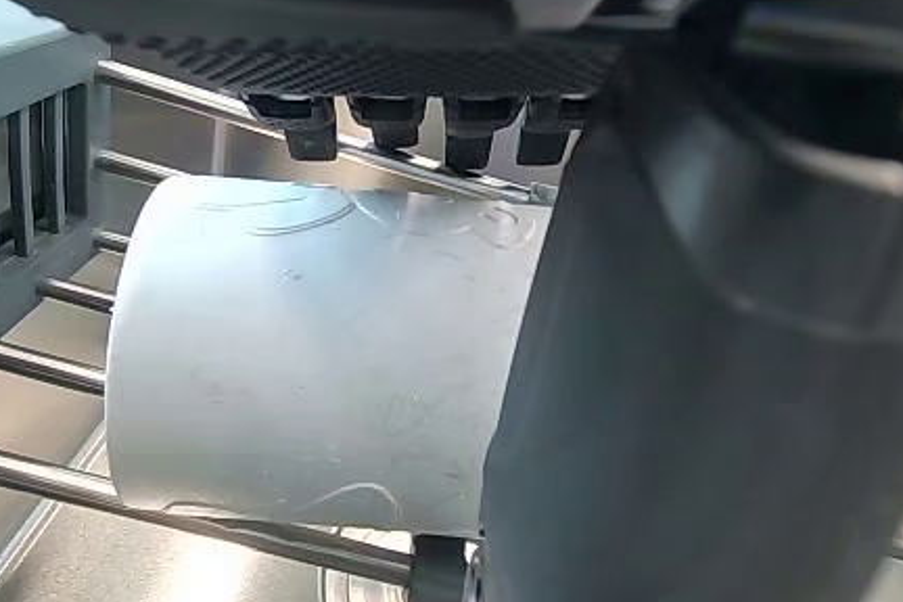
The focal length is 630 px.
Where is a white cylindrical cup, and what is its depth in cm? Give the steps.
Position in the image: (310, 364)
Endpoints: (304, 522), (337, 189)
Span in pixels = √((337 - 304)² + (522 - 189)²) = 335 px
Actual span ≈ 5.9 cm
Distance from the camera = focal length × actual span / span in pixels = 630 × 5.9 / 335 = 11.1 cm
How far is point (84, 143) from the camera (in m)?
0.193
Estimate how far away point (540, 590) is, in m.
0.066
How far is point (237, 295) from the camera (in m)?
0.106
